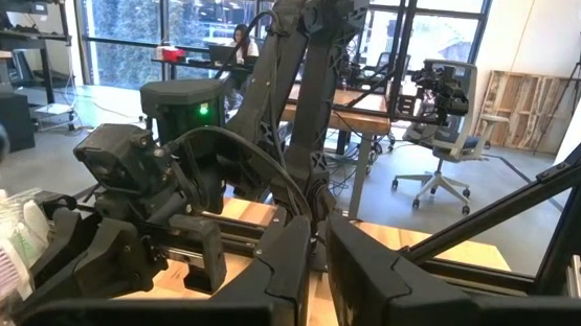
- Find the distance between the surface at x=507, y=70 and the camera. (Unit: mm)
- 3900 mm
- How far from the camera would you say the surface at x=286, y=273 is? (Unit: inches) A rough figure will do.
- 3 in
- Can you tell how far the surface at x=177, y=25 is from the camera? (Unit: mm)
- 4549 mm
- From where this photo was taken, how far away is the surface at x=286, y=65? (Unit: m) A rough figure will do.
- 0.39 m
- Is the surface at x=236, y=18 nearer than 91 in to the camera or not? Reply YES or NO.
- NO
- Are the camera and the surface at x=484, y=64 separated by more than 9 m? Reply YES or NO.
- NO
